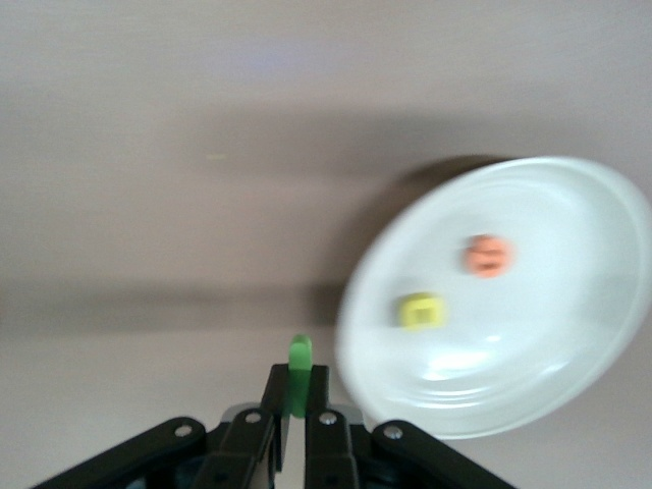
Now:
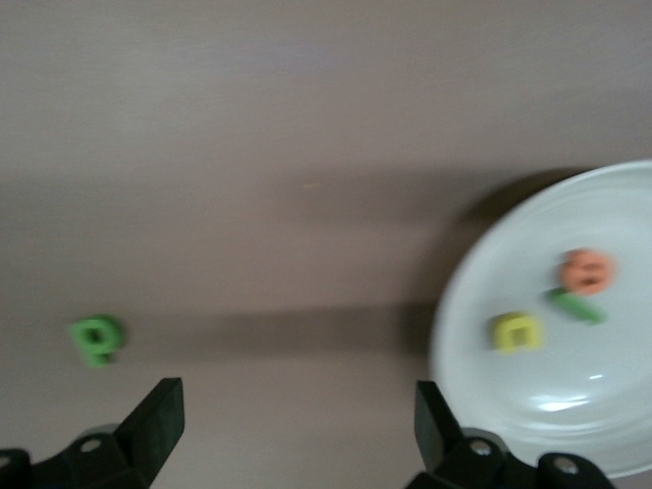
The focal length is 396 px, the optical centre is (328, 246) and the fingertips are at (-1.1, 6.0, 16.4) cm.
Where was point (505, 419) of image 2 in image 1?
[405, 388]
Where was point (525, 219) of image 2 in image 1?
[438, 204]
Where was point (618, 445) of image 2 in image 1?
[496, 407]
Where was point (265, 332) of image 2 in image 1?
[161, 306]
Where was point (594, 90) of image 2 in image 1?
[513, 79]
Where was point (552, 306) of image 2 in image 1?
[455, 286]
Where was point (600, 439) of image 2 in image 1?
[483, 401]
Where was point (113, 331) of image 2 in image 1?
out of view
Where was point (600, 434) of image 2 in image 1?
[483, 397]
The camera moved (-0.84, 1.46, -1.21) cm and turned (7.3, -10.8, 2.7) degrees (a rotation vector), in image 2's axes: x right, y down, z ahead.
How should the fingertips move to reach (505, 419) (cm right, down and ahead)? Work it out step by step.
Same point in image 1: (405, 388)
Lens distortion: small
Without the rotation = (405, 388) rotated by (-7.3, 10.8, -2.7) degrees = (503, 453)
Shift in y = 453 - 419 = 34 px
Pixels from centre = 453 - 246 = 207 px
Depth = (focal length * move down - pixels from centre * move ahead) / shift = (396 * 1.46 - 207 * (-1.21)) / 34 = (578.16 - (-250.47)) / 34 = 828.63 / 34 = 24.4 cm
Right of the camera ~ 11.1 cm
Down from the camera ~ 10.8 cm
From the fingertips = (right, down, depth) - fingertips = (11.1, 10.8, 24.4) - (-1.1, 6.0, 16.4) = (12.2, 4.8, 8.0) cm
If I closed now, would that point be between the fingertips? no
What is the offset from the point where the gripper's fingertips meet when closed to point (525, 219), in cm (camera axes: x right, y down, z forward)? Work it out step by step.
Same point in image 1: (438, 204)
Lens distortion: small
Without the rotation = (438, 204) rotated by (-7.3, 10.8, -2.7) degrees = (522, 246)
Shift in y = 246 - 219 = 27 px
Pixels from centre = 246 - 246 = 0 px
Depth = (focal length * move down - pixels from centre * move ahead) / shift = (396 * 1.46 - 0 * (-1.21)) / 27 = (578.16 - 0) / 27 = 578.16 / 27 = 21.4 cm
Right of the camera = (x - centre x) * depth / focal length = (525 - 328) * 21.4 / 396 = 10.6 cm
Down from the camera = (y - centre y) * depth / focal length = (219 - 246) * 21.4 / 396 = -1.5 cm
From the fingertips = (right, down, depth) - fingertips = (10.6, -1.5, 21.4) - (-1.1, 6.0, 16.4) = (11.7, -7.5, 5.0) cm
If I closed now, would that point be between the fingertips? no
